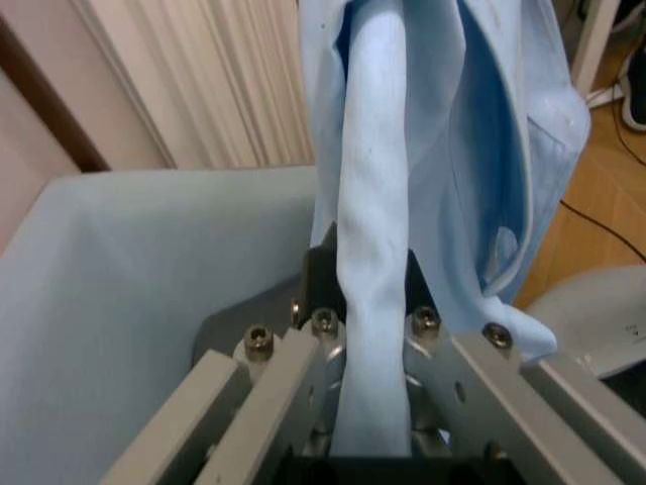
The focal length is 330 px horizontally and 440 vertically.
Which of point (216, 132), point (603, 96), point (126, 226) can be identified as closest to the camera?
point (126, 226)

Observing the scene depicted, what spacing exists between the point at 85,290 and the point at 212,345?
28.2cm

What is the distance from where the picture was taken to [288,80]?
111.0 centimetres

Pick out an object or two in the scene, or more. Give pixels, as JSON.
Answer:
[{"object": "shirt", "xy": [374, 254]}]

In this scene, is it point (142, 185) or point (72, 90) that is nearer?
point (142, 185)

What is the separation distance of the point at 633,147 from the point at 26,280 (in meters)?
1.915

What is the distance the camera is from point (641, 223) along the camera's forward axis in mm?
1132

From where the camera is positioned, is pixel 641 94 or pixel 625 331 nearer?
pixel 625 331

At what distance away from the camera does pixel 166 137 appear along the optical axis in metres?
1.083

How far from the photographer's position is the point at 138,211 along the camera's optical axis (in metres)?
0.619

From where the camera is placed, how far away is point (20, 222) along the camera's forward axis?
1.905ft

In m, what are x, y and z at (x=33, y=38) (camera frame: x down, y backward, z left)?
(-0.354, -0.745, 0.652)

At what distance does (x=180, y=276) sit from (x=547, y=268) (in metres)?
1.157

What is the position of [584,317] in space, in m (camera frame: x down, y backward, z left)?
(0.122, -0.737, -0.605)

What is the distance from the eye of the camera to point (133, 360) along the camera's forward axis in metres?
0.624

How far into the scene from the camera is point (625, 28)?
1396 mm

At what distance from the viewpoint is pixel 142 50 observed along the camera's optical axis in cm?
94.9

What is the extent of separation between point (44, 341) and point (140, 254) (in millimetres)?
208
